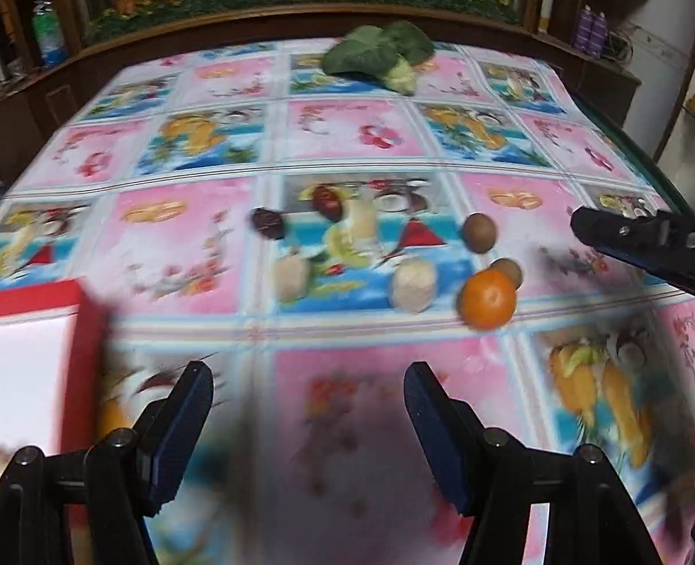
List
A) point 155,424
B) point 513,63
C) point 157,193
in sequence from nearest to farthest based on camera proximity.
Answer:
point 155,424, point 157,193, point 513,63

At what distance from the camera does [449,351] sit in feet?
0.594

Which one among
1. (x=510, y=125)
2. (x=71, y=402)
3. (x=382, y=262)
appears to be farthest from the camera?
(x=510, y=125)

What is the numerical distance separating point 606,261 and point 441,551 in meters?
0.242

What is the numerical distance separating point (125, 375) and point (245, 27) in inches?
47.17

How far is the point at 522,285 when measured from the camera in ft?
0.691

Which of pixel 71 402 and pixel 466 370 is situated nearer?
pixel 71 402

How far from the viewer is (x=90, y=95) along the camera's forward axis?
3.163 feet

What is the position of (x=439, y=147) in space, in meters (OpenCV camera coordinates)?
(0.087, -0.123, 0.303)

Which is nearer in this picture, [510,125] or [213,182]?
[213,182]

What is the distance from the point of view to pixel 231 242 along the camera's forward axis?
22.1cm

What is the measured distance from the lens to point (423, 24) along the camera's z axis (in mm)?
986

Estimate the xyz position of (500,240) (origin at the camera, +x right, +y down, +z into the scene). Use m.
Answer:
(0.109, -0.029, 0.234)

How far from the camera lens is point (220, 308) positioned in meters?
0.190

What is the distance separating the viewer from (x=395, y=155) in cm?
28.9

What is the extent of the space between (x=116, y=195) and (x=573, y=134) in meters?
0.532

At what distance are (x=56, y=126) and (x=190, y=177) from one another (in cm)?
131.3

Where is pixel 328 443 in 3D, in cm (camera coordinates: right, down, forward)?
(-0.7, 7.3, 14.8)

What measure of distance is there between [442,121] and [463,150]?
61mm

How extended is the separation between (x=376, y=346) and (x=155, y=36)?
50.91 inches

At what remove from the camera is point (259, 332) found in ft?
0.597

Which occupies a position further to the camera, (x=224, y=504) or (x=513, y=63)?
(x=513, y=63)

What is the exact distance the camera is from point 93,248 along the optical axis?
21.2 centimetres
